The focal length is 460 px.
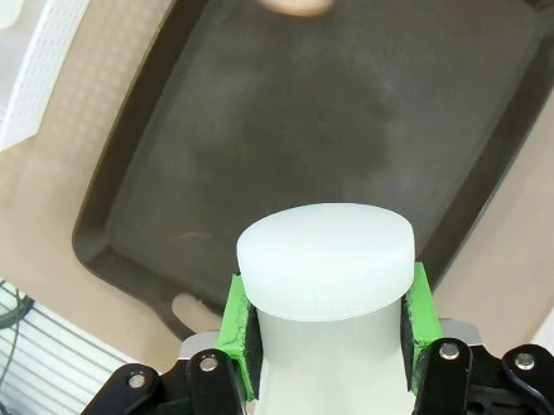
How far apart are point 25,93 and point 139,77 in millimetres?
90

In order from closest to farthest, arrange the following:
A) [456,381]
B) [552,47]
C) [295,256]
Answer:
[456,381], [295,256], [552,47]

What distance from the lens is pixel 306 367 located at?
12.3 centimetres

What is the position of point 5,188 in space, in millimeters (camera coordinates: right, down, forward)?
(-259, -16, 383)

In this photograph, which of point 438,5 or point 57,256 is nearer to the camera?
point 438,5

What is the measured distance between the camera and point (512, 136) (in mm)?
320

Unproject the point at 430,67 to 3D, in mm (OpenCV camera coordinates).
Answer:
(118, -109, 330)

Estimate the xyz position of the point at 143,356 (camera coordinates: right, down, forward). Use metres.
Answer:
(-0.133, 0.145, 0.421)

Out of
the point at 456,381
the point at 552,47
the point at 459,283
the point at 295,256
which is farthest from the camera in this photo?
the point at 459,283

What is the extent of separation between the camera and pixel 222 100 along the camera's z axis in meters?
0.347

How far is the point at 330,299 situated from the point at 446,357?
0.033 meters

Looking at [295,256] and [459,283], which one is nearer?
[295,256]

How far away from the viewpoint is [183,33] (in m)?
0.327

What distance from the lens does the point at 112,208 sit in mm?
373

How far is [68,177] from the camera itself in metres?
0.375

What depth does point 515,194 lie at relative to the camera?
357 mm

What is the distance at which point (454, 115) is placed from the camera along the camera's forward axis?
33.9 centimetres

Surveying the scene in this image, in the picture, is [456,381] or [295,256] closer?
[456,381]

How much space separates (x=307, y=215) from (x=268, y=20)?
232 millimetres

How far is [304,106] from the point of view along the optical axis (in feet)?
1.130

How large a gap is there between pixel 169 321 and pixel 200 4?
0.255 m

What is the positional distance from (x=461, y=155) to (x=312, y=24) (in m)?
0.158

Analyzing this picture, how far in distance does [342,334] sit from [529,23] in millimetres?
330
